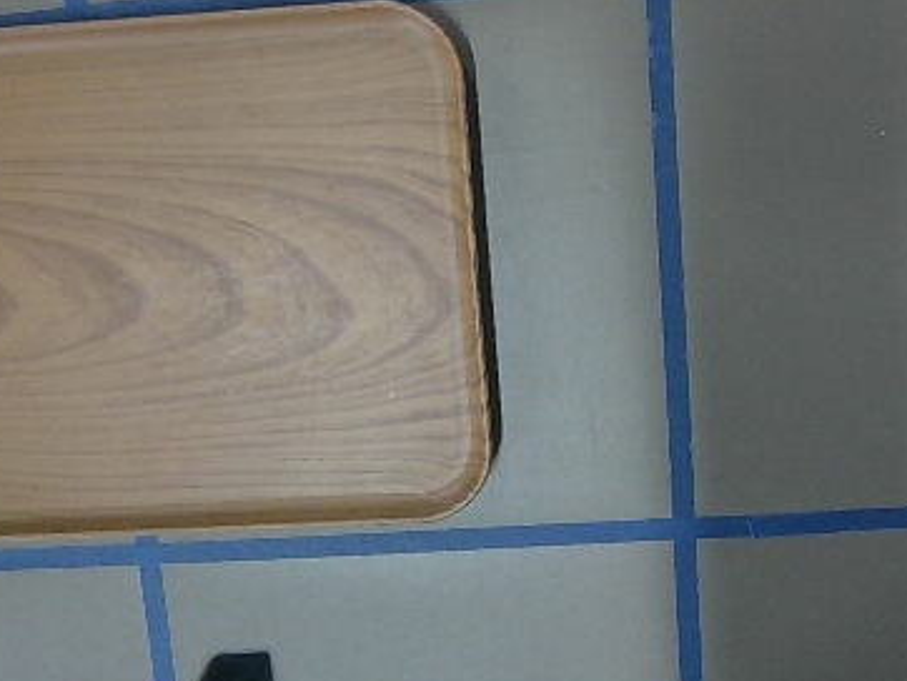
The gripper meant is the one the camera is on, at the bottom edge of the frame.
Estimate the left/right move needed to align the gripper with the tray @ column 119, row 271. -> 19 centimetres left, roughly.
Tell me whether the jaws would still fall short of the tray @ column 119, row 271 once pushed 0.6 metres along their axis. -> no
